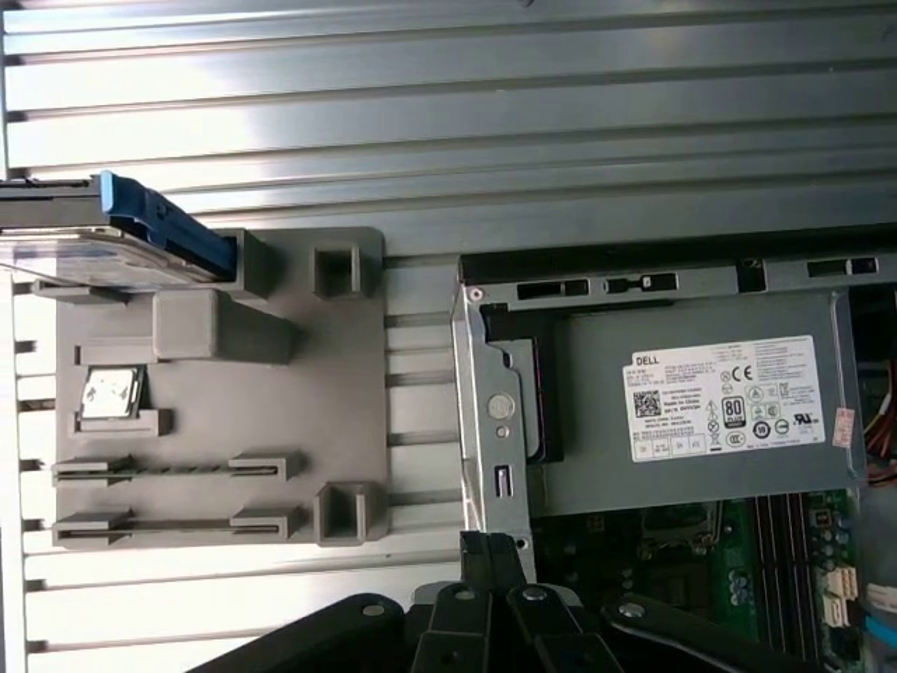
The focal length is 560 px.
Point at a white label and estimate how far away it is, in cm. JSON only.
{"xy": [701, 407], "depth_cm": 21.7}
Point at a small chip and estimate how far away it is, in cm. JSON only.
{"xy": [111, 397], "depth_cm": 35.5}
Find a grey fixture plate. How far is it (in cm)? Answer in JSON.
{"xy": [226, 407], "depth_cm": 36.6}
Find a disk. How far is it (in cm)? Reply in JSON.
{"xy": [105, 232], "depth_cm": 22.6}
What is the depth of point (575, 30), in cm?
38.6
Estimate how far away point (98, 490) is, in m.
0.362
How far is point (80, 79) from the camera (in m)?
0.381
